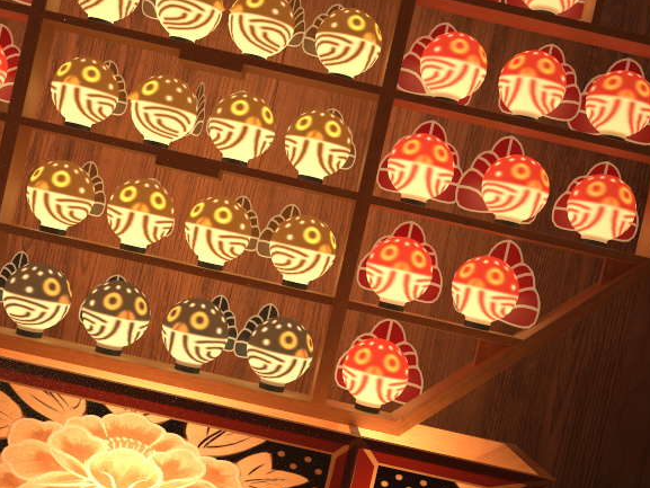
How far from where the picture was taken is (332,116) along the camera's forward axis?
205 centimetres

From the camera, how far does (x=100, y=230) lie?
2.64m

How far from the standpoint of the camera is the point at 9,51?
2.12 metres

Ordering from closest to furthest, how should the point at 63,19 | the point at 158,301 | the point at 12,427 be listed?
the point at 12,427 < the point at 63,19 < the point at 158,301

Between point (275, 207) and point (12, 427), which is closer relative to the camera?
point (12, 427)

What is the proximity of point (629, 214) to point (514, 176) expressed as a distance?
0.82ft

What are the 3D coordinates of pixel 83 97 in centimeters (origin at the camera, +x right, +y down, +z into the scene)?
(-49, -30, 200)

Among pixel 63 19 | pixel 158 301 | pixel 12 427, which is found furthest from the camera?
pixel 158 301

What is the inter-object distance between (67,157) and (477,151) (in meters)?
1.09

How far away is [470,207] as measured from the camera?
7.05 feet

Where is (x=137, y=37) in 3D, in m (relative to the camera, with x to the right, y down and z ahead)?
(-0.38, -0.42, 2.02)

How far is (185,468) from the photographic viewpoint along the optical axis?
6.21ft

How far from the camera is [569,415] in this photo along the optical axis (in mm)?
2678

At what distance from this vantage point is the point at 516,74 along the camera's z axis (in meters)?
2.05

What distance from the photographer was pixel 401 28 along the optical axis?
2.04m

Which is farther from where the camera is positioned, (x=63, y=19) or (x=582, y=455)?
(x=582, y=455)

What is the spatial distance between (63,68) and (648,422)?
176cm

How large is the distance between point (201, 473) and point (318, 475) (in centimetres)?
22

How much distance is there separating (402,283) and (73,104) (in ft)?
2.49

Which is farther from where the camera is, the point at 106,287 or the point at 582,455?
the point at 582,455

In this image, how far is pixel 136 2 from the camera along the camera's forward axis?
206cm

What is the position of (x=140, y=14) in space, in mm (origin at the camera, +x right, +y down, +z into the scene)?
(-491, -610, 2640)

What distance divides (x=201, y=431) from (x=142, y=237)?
417mm
